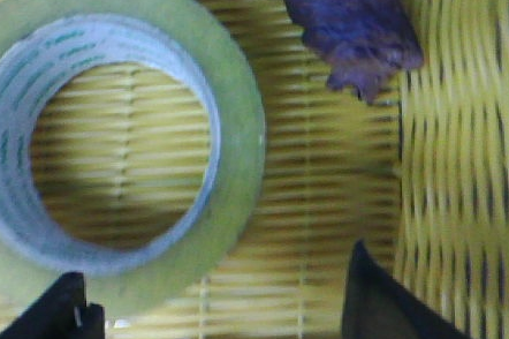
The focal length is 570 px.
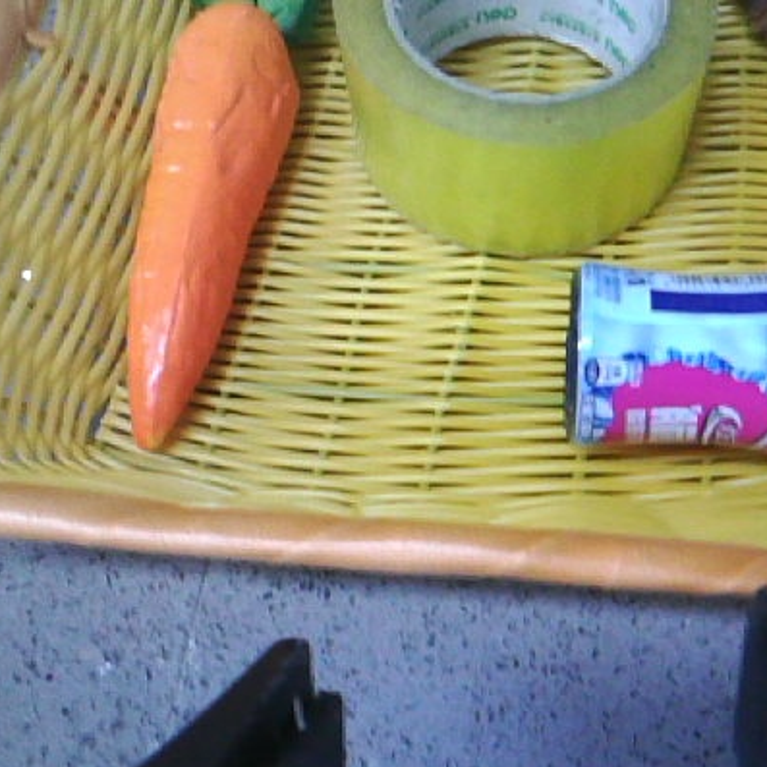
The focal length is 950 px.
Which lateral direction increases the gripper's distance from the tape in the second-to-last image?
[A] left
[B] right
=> B
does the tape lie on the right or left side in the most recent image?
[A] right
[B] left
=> A
